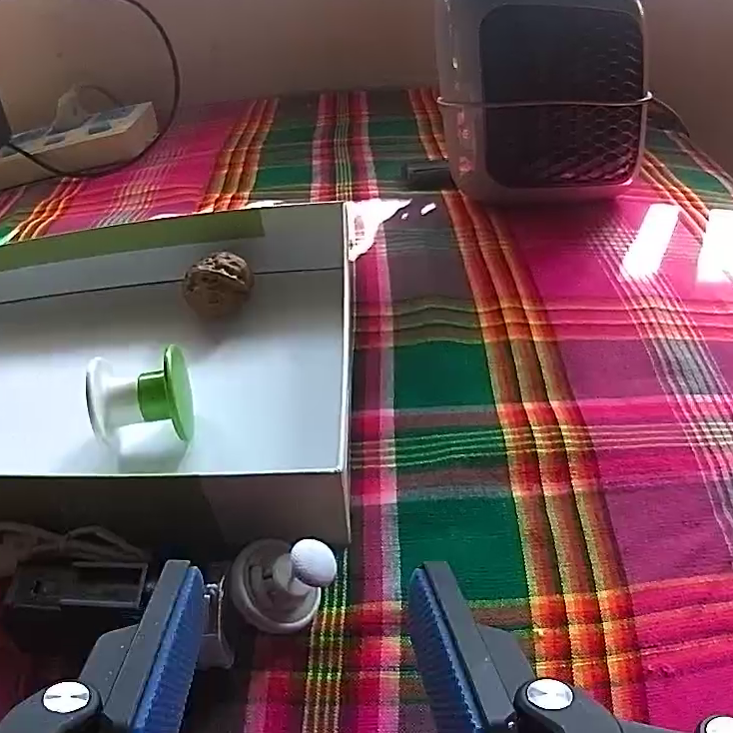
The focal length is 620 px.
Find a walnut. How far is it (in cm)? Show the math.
Location: (218, 286)
Edge pixels: (185, 302), (251, 271)
Size in the image = √((251 − 185)² + (302 − 271)²) = 73 px
Physical size ≈ 3.0 cm
Depth = focal length × physical size ÷ size in the image = 620 × 3.0 ÷ 73 = 25.5 cm
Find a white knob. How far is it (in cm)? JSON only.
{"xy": [286, 577], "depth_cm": 15.2}
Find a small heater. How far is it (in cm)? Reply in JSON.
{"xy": [544, 85], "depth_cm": 24.9}
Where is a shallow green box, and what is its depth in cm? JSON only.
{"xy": [275, 380], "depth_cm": 23.0}
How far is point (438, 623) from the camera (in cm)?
9.7
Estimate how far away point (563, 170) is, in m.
0.28
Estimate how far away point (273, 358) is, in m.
0.24
